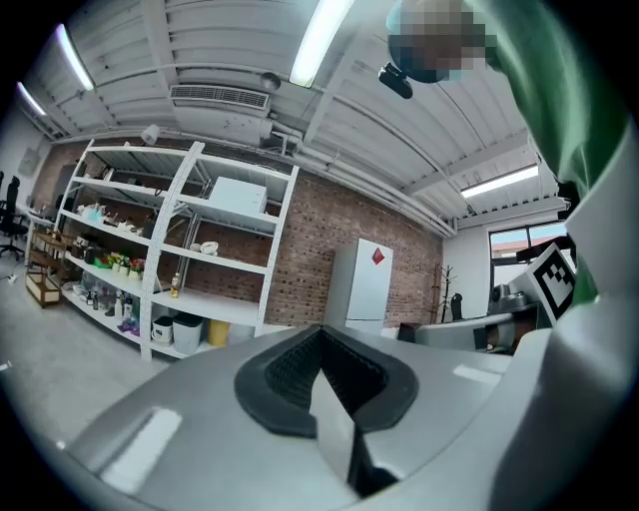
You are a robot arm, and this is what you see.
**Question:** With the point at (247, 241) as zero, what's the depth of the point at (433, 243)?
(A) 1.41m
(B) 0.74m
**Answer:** (A)

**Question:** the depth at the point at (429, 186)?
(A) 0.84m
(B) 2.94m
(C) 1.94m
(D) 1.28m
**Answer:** (C)

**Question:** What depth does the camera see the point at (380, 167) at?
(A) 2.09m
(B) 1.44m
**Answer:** (A)

